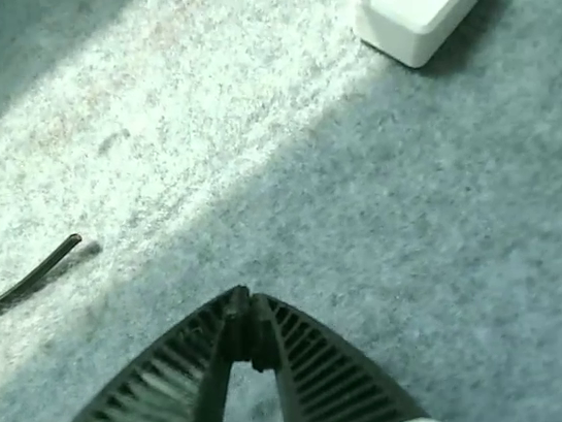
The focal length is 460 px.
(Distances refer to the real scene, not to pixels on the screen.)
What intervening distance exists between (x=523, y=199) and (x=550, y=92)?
0.036 meters

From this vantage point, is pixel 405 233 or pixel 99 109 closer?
pixel 405 233

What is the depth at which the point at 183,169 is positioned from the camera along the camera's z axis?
0.548ft

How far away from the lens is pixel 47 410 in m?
0.157

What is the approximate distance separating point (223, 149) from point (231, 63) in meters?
0.034

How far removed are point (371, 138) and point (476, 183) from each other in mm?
36

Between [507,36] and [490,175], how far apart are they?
4.8 centimetres

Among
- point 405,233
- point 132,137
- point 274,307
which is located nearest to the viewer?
point 274,307

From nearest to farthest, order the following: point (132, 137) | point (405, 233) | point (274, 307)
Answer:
point (274, 307) → point (405, 233) → point (132, 137)

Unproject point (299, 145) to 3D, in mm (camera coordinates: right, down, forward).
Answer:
(6, -22, 159)

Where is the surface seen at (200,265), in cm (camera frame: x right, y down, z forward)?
(-2.7, 1.8, 15.7)

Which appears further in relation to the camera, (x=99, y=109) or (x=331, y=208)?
(x=99, y=109)

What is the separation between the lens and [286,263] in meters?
0.150

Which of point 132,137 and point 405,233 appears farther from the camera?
point 132,137

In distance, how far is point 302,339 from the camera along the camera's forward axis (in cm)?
10.1

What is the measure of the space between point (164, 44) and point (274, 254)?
9.5 centimetres

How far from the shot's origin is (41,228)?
175 mm

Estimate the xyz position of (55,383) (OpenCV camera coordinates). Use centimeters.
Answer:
(-7.5, 5.8, 15.9)

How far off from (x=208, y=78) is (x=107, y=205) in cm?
5.9

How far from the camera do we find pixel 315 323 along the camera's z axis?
106 millimetres

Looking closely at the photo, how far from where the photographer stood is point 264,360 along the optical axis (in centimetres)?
10.4

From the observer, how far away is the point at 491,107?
0.146 meters

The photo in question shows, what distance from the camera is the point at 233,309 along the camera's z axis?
107mm
